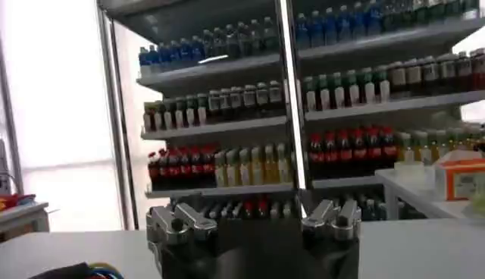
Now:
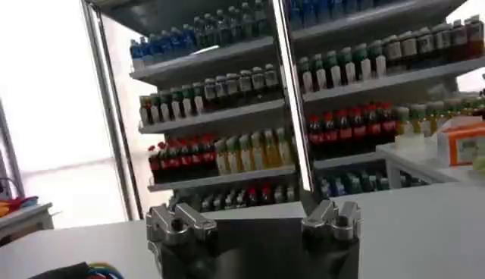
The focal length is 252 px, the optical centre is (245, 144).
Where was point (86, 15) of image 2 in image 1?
[100, 21]
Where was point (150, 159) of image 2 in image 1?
[149, 165]
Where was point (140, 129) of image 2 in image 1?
[142, 135]
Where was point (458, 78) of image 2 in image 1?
[462, 107]
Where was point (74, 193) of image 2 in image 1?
[72, 192]
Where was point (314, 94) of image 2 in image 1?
[317, 113]
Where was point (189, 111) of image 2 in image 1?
[192, 121]
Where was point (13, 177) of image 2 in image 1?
[14, 173]
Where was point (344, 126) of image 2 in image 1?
[345, 147]
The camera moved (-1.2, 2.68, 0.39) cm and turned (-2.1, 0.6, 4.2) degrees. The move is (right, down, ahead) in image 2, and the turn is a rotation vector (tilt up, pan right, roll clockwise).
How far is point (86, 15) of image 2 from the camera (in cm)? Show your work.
Same point in image 1: (100, 21)
Lens distortion: small
Without the rotation = (100, 21) rotated by (2.1, -0.6, -4.2) degrees = (85, 20)
Disparity in y = 20 - 15 = 5 px, too small to triangulate
Depth by eye ≈ 217.8 cm
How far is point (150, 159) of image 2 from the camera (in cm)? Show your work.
Same point in image 1: (149, 165)
Lens distortion: small
Without the rotation = (149, 165) rotated by (2.1, -0.6, -4.2) degrees = (148, 163)
Disparity in y = 163 - 159 = 4 px, too small to triangulate
Depth by eye ≈ 153.4 cm
